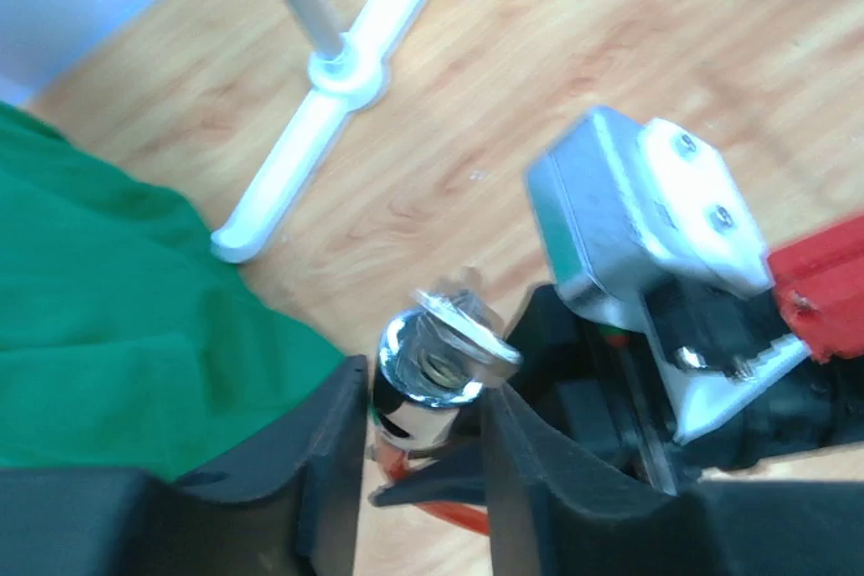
How far do I need to slide sideways to line up with the shiny chrome lock barrel at (446, 358) in centimeters? Number only. Positive means right.
Answer: +0.4
Give the along-axis distance from the fingertip plane to the green garment at (80, 348). (Unit: centimeters) Number only.
Answer: 4.5
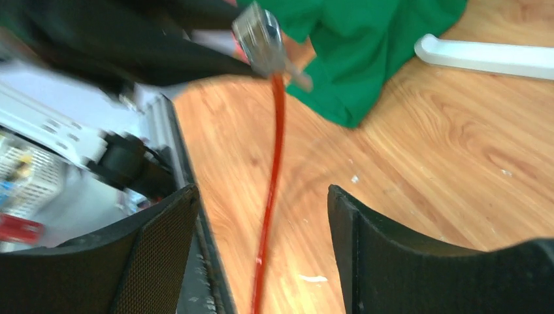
How far do I need to slide sideways to line up with the green garment at (364, 33) in centimeters? Number only. Count right as positive.
Answer: +12.0
Give the along-axis distance from the fingertip plane to the green garment at (364, 33). (Unit: centimeters) Number only.
Answer: 27.1
